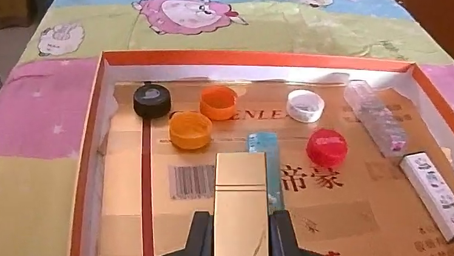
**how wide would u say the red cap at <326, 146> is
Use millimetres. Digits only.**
30

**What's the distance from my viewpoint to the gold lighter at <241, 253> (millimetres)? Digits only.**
109

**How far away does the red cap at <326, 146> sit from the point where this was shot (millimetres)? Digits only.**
264

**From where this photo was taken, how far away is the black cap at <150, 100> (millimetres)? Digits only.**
278

